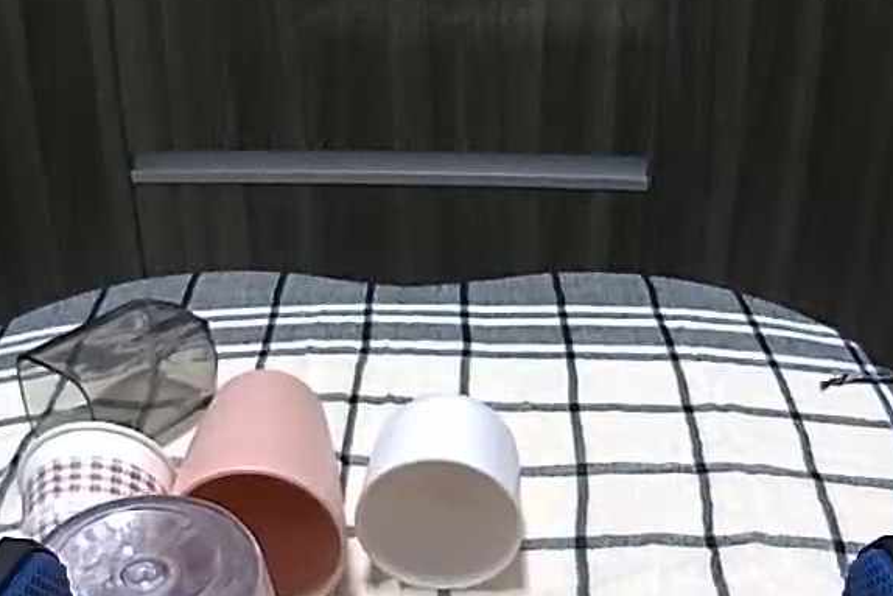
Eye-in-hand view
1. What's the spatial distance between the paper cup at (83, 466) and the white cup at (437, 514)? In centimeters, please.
14.5 cm
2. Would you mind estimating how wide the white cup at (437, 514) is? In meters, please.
0.064 m
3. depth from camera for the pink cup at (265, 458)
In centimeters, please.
36.1 cm
